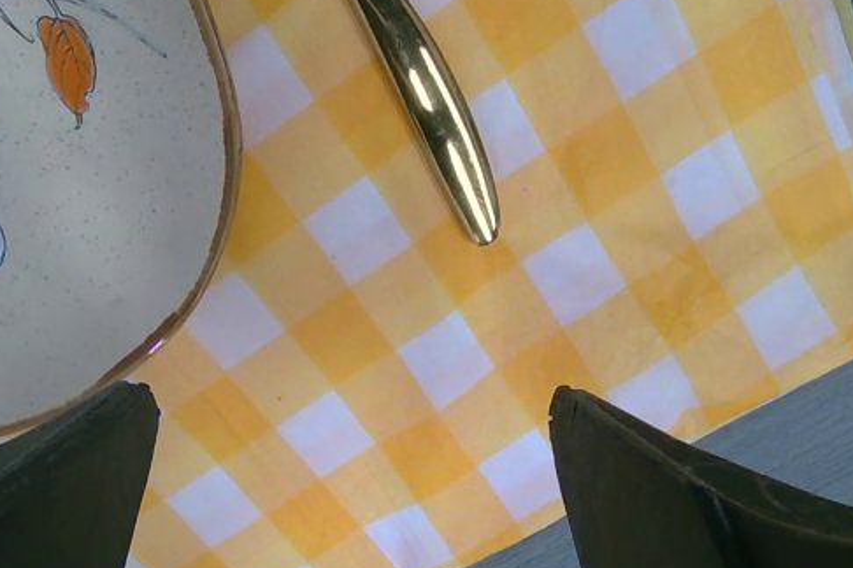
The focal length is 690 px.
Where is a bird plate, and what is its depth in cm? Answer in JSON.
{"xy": [23, 135], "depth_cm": 19.4}
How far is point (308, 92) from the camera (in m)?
0.200
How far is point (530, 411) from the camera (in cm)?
23.5
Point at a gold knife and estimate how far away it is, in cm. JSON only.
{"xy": [425, 83], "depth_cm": 20.0}
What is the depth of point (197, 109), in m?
0.185
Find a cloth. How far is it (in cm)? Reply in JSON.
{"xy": [706, 248], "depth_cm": 22.0}
